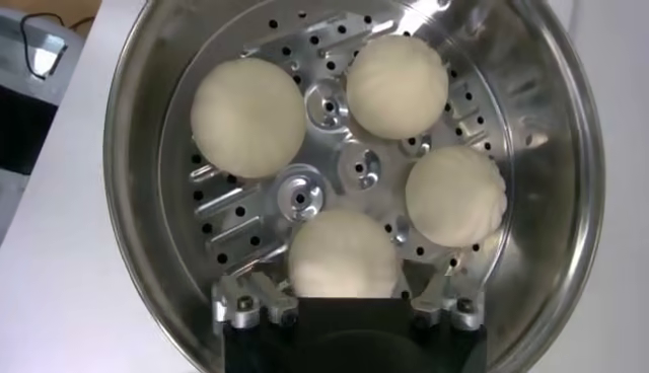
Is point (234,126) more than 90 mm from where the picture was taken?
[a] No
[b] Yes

[b] Yes

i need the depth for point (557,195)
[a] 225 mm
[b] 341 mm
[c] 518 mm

[a] 225 mm

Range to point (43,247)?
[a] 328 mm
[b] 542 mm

[a] 328 mm

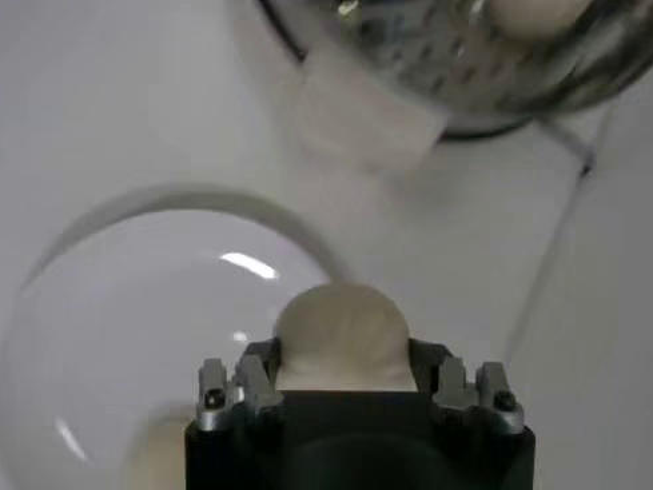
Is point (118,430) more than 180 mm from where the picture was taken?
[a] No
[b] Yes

[b] Yes

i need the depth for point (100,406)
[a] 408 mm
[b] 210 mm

[a] 408 mm

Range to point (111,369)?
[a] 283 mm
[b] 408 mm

[b] 408 mm

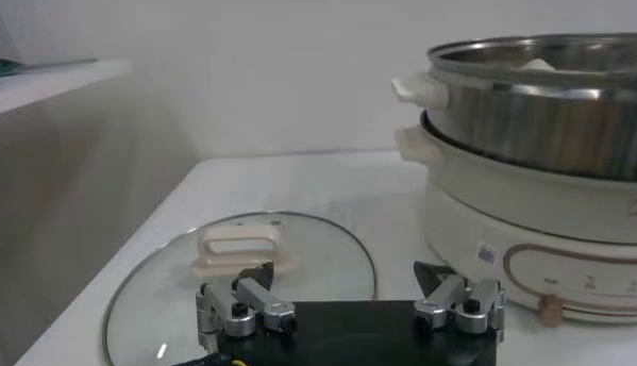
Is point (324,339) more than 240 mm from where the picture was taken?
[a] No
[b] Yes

[a] No

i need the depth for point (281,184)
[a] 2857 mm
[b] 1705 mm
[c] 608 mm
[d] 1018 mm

[c] 608 mm

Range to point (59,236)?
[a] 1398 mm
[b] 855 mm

[b] 855 mm

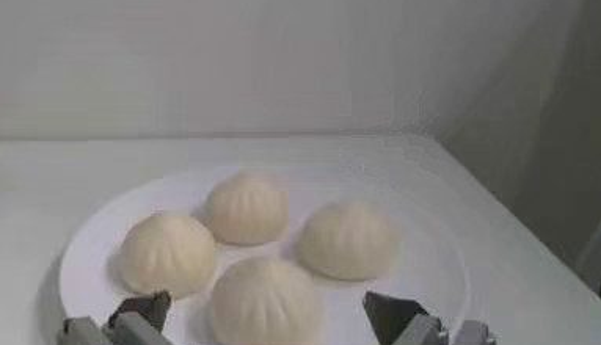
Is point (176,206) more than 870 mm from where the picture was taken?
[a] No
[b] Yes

[a] No

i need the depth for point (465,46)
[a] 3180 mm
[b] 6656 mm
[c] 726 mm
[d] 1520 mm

[c] 726 mm

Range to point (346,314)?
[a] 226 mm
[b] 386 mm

[b] 386 mm

